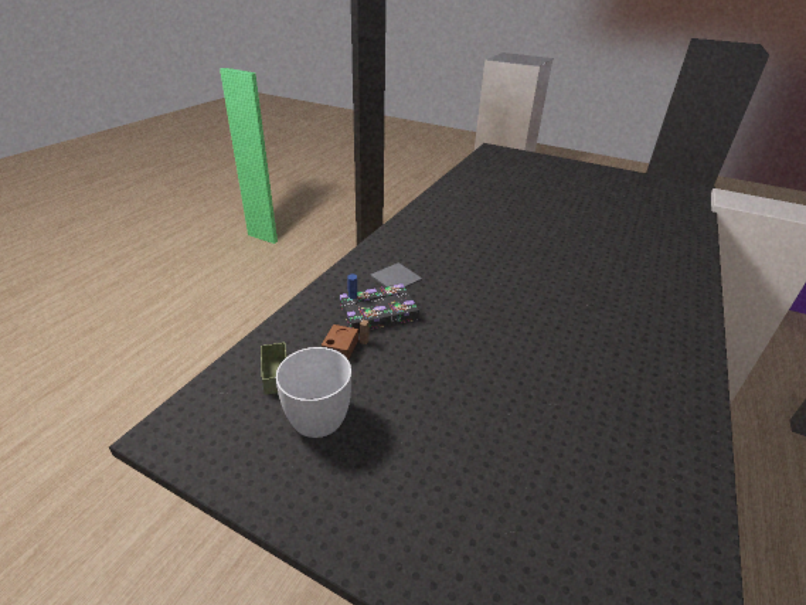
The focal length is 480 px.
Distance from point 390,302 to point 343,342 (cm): 19 cm
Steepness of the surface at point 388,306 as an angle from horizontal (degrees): 4°
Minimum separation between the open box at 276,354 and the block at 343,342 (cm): 7 cm
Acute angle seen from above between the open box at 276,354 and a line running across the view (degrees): 75°
